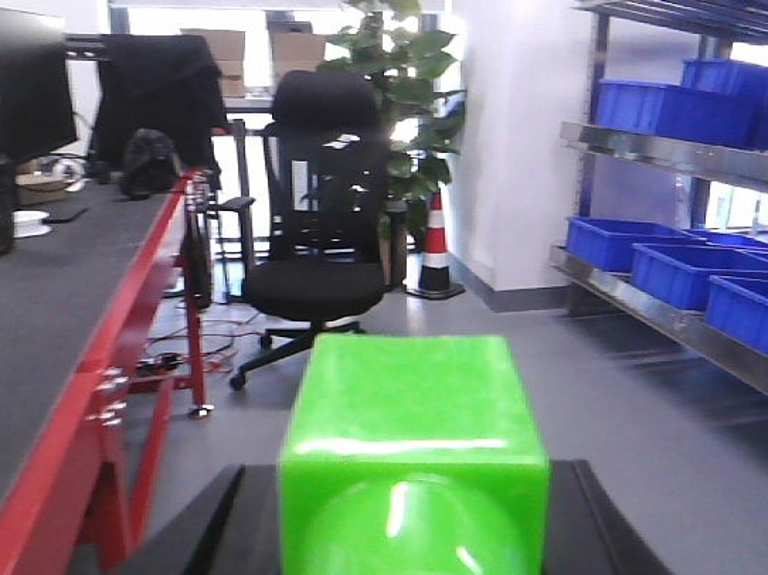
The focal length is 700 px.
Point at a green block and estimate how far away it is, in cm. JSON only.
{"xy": [415, 523], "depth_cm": 8.1}
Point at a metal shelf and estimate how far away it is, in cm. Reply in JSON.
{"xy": [696, 156], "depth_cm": 209.0}
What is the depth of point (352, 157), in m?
2.554
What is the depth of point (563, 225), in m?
3.011
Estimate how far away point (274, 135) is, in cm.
253.2
